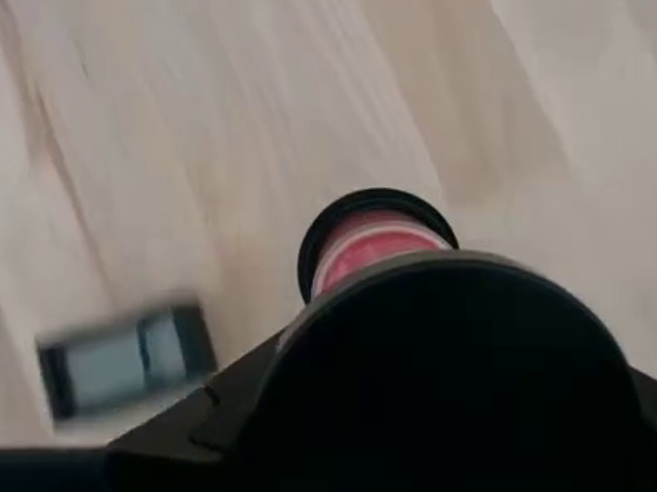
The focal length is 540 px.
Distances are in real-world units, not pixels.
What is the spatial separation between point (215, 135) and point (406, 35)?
0.088m

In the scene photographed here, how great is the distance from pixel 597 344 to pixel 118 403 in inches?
7.38

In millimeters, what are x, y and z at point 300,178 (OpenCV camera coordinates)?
(-11, -27, 217)

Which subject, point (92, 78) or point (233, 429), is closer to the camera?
point (233, 429)

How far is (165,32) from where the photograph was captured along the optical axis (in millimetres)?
232

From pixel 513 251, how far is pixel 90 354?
16.6cm

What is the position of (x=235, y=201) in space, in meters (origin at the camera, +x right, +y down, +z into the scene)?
(-0.037, -0.018, 0.221)

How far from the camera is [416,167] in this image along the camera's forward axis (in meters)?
0.210

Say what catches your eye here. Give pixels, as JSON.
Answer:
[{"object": "small red roll", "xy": [375, 246]}]

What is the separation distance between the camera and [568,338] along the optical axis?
6.4 cm

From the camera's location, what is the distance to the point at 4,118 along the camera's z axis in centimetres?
24.0

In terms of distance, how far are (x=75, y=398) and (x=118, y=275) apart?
50 millimetres

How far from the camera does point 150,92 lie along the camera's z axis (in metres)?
0.231

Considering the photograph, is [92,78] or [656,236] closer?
[656,236]

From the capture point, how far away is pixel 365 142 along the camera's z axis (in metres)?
0.214

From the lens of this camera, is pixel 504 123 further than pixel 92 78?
No

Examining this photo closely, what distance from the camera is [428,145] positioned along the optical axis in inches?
8.27

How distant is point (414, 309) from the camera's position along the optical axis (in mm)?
64
